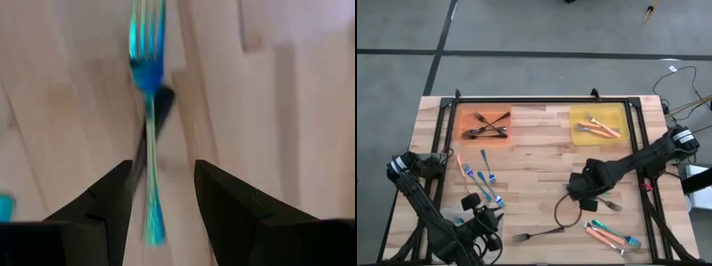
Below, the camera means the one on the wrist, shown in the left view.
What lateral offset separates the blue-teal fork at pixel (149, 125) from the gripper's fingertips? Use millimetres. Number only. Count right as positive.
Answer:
-9
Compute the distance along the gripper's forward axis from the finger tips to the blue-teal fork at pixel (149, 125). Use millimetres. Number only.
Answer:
86
